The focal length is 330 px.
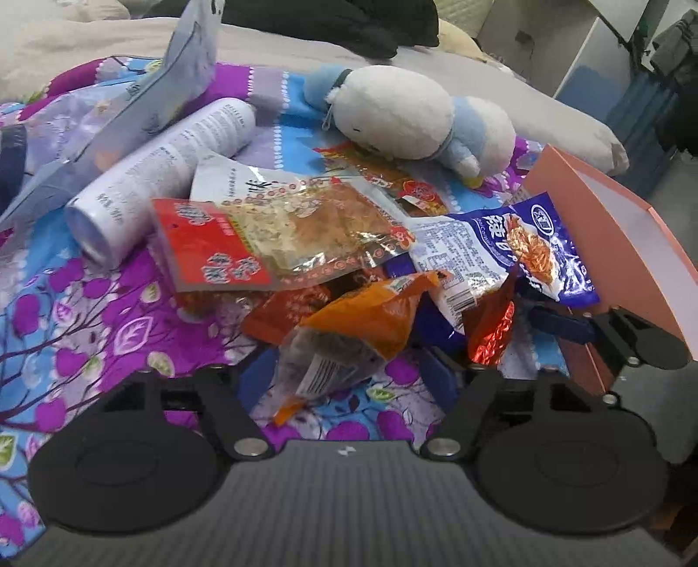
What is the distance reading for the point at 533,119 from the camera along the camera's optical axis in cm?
55.7

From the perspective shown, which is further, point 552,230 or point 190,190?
point 552,230

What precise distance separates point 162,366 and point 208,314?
0.046 m

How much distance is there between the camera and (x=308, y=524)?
41 millimetres

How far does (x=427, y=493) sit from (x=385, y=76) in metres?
0.353

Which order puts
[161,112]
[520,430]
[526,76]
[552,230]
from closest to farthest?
[520,430]
[161,112]
[552,230]
[526,76]

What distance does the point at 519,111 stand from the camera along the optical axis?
21.93 inches

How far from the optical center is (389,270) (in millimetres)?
222

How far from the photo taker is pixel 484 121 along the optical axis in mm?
328

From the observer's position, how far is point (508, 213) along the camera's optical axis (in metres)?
0.270

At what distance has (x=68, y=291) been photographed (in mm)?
161

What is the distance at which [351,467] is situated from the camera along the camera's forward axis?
0.180 ft

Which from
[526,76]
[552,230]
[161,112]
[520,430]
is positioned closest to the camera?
[520,430]

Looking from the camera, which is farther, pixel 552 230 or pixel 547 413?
pixel 552 230

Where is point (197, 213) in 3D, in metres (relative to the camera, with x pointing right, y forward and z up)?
(-0.092, 0.181, 0.037)

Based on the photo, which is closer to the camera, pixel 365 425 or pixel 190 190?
pixel 365 425

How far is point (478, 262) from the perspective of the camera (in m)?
0.219

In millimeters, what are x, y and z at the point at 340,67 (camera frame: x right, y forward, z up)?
(-9, 329, 243)

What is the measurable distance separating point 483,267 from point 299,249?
0.413ft

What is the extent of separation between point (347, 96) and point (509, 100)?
515mm

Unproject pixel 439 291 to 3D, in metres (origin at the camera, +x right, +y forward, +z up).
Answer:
(0.059, 0.208, -0.010)

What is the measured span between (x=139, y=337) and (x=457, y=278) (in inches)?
7.96

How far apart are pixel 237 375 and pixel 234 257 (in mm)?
79
